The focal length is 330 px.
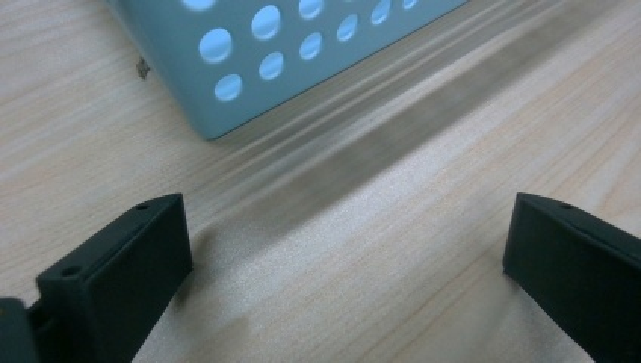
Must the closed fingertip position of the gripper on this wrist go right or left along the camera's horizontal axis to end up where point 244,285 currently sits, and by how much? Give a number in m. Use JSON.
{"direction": "left", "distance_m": 0.040}

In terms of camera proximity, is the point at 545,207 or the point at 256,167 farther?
the point at 256,167

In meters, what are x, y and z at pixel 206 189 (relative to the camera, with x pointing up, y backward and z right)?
(-0.004, -0.146, -0.051)

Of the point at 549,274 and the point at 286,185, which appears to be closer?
the point at 549,274

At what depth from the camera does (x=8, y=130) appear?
15.8cm

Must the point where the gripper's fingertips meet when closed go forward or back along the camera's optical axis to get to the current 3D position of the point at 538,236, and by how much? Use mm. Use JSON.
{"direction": "back", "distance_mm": 27}

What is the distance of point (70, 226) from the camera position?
0.452ft

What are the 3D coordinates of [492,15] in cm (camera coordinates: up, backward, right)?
(10.1, -19.9, 10.5)

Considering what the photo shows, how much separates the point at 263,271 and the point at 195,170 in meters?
0.057

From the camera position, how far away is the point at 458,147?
0.157 meters

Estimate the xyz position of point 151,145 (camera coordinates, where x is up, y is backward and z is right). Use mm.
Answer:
(17, -156, -80)

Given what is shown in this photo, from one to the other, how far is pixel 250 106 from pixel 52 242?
100 millimetres

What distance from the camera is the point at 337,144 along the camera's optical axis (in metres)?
0.157

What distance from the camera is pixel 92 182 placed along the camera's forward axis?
147mm

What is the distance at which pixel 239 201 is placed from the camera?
0.471 feet

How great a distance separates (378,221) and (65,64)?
0.614ft

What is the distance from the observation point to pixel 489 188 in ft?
0.485

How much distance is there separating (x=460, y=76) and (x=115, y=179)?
18.0cm

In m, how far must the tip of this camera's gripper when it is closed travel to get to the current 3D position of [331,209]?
0.030

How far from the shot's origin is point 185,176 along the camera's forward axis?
14.9 centimetres

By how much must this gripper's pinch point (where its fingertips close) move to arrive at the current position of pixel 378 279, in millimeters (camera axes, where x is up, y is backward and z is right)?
(-31, -16, 13)

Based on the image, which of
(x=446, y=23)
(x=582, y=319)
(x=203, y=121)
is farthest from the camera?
(x=446, y=23)

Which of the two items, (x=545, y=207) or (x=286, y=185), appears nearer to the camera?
(x=545, y=207)

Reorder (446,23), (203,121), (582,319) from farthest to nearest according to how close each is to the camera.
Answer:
(446,23) → (203,121) → (582,319)

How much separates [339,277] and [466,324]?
0.051 meters

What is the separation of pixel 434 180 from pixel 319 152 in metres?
0.054

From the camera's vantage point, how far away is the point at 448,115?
6.51 inches
